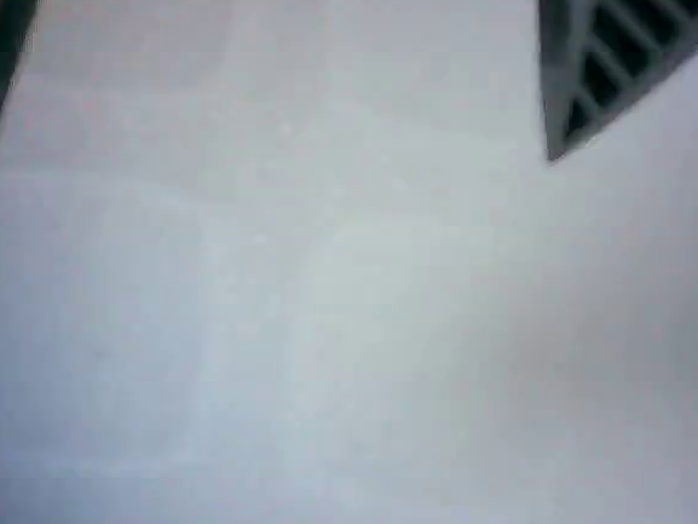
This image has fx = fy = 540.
Operator: How far away does pixel (307, 200) sit from the point where this was shot in mm? Format: JSON
Robot: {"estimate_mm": 231}
Operator: depth from camera for pixel (217, 441)
Give it in mm. Format: JSON
Robot: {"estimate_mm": 224}
Operator: distance camera pixel (390, 184)
Give it in mm. Format: JSON
Robot: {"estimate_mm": 230}
Operator: Find the real distance, not the image one, between pixel (278, 234) and pixel (217, 441). Give it in mm. Format: JSON
Robot: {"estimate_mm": 89}
